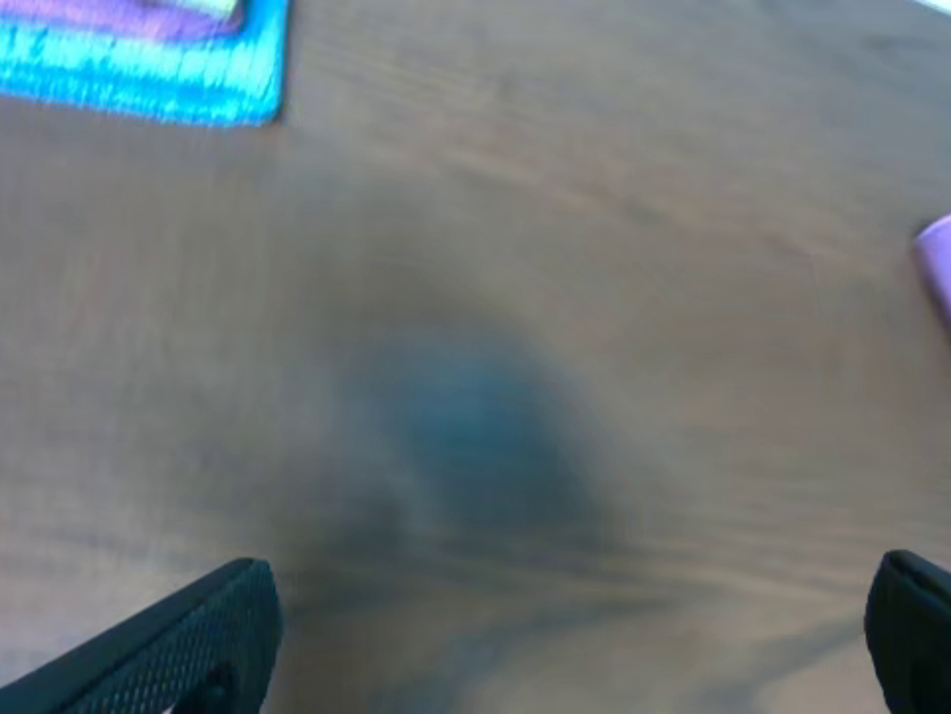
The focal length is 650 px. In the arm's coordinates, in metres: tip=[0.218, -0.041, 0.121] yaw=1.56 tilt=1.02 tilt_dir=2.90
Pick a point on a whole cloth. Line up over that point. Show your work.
Whole cloth: pixel (207, 82)
Where the gripper would land: (410, 658)
Offset right in the picture: about -0.108 m
Offset up in the picture: about 0.200 m
Picture right, in the arm's axes = (cos(yaw), sin(yaw)) = (cos(1.56), sin(1.56)) = (0.011, 1.000)
Picture up, in the arm's axes = (-sin(yaw), cos(yaw)) = (-1.000, 0.011)
Move = offset right * picture right + offset up * picture up = -0.108 * (0.011, 1.000) + 0.200 * (-1.000, 0.011) = (-0.201, -0.106) m
Target = tip + move = (0.218, -0.041) + (-0.201, -0.106) = (0.017, -0.147) m
Length of the move = sqrt((-0.201)^2 + (-0.106)^2) = 0.227 m
Lined up to begin with (within 0.02 m)? 0.227 >= 0.02, so no
